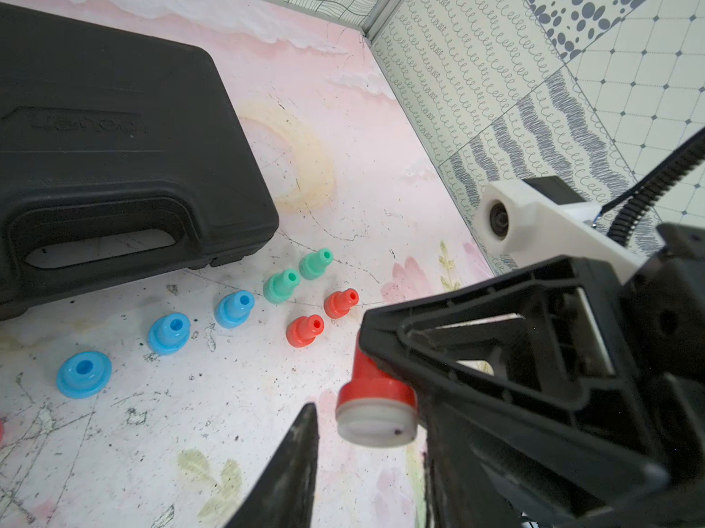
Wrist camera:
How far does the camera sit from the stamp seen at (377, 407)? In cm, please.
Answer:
9 centimetres
